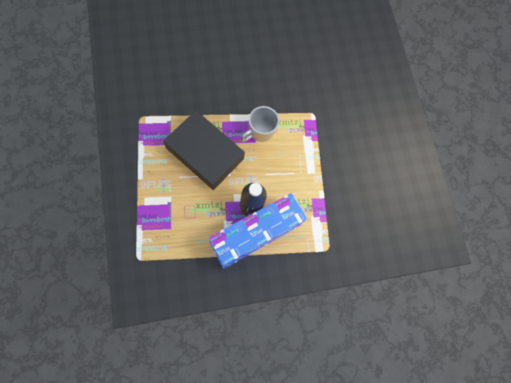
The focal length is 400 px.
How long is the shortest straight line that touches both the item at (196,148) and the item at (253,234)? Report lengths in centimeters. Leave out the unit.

13.1

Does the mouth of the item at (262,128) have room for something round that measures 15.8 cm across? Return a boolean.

false

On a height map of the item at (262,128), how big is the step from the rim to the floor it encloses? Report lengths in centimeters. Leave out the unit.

6.7

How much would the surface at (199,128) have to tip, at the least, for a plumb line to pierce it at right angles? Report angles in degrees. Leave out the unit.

0

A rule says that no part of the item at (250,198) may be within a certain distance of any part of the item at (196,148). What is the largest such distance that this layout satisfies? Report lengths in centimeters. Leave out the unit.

7.8

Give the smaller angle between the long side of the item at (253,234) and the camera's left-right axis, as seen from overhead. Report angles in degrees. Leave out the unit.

30

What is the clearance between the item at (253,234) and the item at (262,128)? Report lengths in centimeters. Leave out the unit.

19.2

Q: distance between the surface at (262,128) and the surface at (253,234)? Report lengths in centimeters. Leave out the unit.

36.4

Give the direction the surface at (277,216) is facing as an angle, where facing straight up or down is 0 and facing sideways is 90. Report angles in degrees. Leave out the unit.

0

